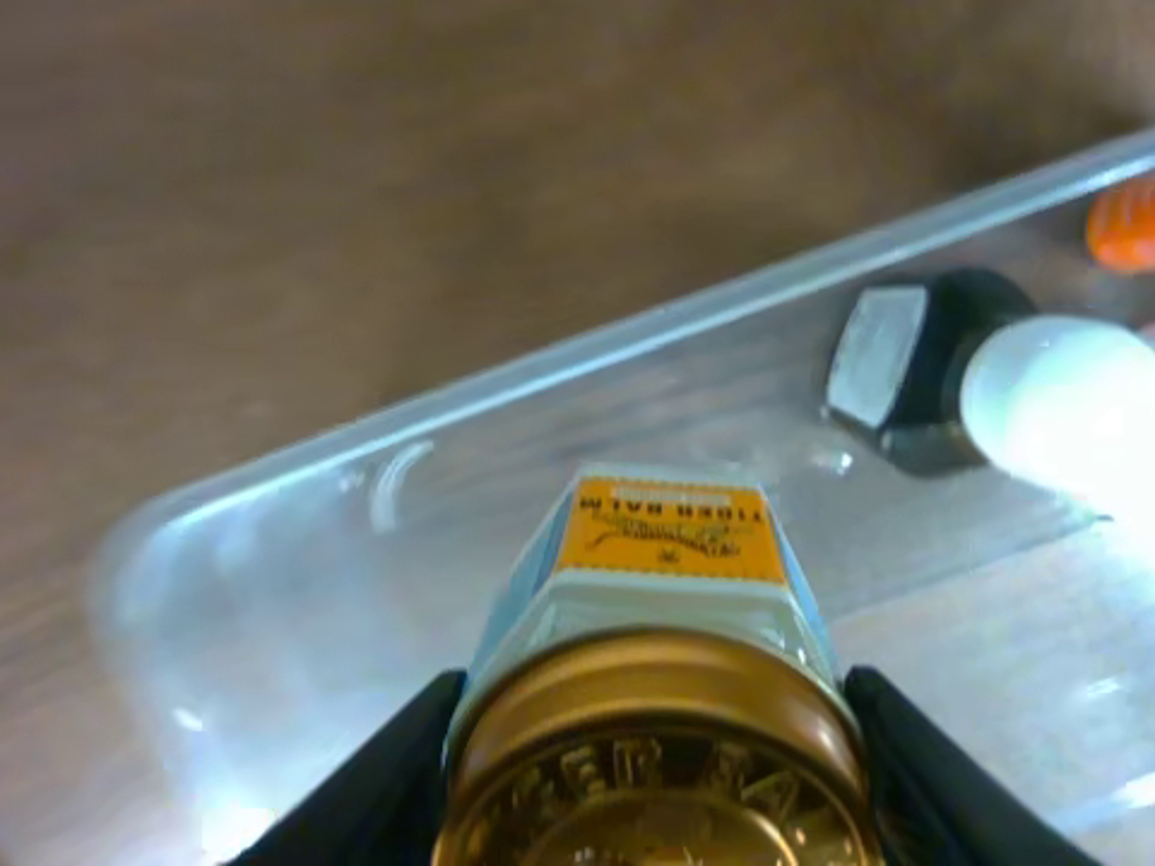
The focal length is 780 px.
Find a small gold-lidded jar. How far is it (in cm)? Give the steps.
Position in the image: (655, 746)
Opposite edges: (451, 746), (860, 746)
Span in the image = 860 - 451 = 409 px
True span ≈ 3.8 cm
Distance from the camera = focal length × true span / span in the image = 780 × 3.8 / 409 = 7.2 cm
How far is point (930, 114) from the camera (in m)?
0.231
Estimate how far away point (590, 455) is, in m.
0.244
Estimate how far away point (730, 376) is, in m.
0.241
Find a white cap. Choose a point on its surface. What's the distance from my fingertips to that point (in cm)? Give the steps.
Where the fingertips would meet: at (659, 711), depth ≈ 9.5 cm
White cap: at (1067, 388), depth ≈ 14.0 cm
Ahead = object depth - fingertip depth = 14.0 - 9.5 = 4.5 cm
Right of the fingertips ≈ 7.3 cm
Down from the fingertips ≈ -4.2 cm
Total distance = √(ahead² + right² + down²) = √(4.5² + 7.3² + (-4.2)²) = 9.5 cm
